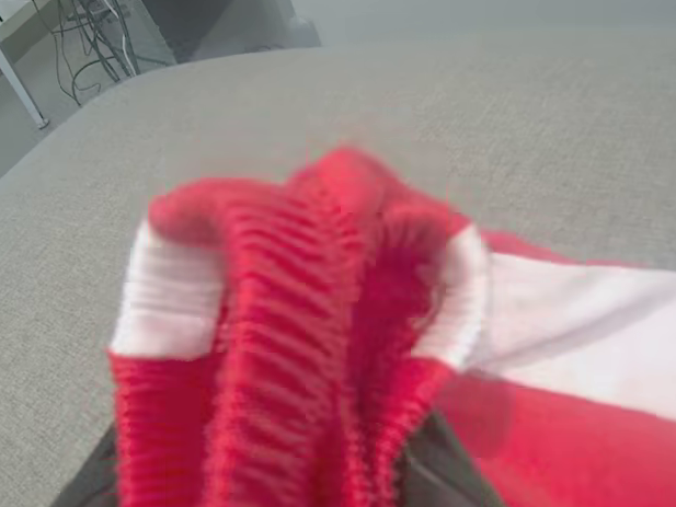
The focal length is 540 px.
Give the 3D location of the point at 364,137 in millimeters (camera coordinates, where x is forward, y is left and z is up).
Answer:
(279, -12, 56)

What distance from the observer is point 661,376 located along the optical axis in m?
0.15

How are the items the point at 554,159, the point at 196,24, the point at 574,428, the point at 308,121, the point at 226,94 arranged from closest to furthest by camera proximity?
the point at 574,428, the point at 554,159, the point at 308,121, the point at 226,94, the point at 196,24

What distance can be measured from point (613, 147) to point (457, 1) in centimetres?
46.9

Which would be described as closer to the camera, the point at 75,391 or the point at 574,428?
the point at 574,428

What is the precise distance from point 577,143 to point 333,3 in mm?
554

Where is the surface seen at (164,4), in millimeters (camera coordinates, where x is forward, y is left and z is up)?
(1262, 393, 557)

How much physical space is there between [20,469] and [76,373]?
0.05 m

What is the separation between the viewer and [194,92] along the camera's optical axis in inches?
16.12

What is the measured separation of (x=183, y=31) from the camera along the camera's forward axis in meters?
1.35

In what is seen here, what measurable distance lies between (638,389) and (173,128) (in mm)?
322

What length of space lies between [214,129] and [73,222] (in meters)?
0.11

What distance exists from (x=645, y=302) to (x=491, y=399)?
0.178 ft

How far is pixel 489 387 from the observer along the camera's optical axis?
0.520 ft

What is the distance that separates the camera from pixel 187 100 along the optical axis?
40.3 centimetres

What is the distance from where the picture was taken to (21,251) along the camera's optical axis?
34.3cm

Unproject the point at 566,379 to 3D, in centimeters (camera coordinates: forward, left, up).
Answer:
(16.1, -6.6, -3.7)

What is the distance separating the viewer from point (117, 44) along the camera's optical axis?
127.4cm

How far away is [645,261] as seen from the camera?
17.5 cm

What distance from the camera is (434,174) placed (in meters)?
0.24

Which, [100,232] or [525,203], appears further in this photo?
[100,232]

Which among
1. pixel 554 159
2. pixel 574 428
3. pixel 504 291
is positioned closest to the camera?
pixel 574 428

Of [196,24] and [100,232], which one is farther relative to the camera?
[196,24]
